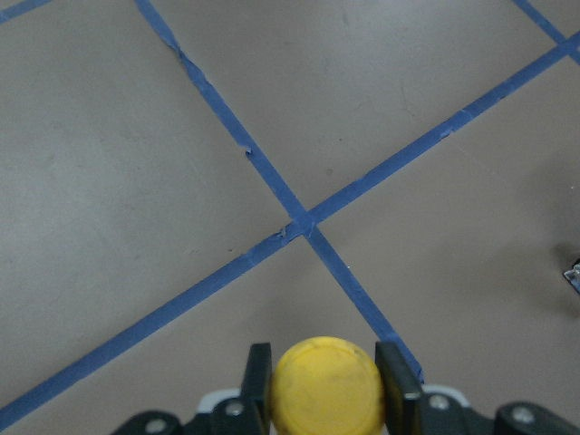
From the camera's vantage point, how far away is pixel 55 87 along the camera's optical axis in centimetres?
27.4

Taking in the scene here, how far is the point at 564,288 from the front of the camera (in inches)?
9.69

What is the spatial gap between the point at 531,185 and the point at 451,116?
6.7 centimetres

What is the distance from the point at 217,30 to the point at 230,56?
2.4 centimetres

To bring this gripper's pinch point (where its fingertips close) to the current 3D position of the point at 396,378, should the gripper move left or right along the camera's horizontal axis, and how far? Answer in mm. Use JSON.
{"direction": "right", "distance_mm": 21}

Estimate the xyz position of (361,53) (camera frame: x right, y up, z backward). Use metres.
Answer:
(0.046, 0.113, -0.293)

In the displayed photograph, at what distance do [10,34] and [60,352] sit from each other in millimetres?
218

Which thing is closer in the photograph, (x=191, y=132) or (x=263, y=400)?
(x=263, y=400)

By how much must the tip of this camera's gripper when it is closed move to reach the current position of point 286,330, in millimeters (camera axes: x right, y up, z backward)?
(-15, -4, -72)

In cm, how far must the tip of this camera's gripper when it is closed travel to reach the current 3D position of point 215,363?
8.6

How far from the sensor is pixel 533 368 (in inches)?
9.09

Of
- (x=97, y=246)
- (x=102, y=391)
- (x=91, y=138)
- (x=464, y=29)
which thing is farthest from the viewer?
(x=464, y=29)

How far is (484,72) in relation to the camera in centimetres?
29.3

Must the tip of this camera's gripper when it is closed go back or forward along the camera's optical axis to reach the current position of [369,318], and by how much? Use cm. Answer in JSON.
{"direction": "forward", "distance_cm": 7.6}

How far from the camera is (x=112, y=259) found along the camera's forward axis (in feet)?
0.786

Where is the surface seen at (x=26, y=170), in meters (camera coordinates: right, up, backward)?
(-0.164, 0.027, -0.254)

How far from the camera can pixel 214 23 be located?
29.6 centimetres

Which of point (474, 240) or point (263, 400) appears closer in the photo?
point (263, 400)

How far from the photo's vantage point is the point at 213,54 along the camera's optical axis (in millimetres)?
288

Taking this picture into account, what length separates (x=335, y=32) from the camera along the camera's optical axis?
0.979ft

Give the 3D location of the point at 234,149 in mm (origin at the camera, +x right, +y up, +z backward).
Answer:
(-39, 41, -265)

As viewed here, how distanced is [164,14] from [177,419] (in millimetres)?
278

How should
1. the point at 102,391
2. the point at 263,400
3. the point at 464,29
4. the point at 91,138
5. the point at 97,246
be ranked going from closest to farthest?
the point at 263,400 < the point at 102,391 < the point at 97,246 < the point at 91,138 < the point at 464,29

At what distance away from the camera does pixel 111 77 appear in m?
0.278

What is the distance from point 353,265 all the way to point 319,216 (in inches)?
1.41

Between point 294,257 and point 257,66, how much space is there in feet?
0.444
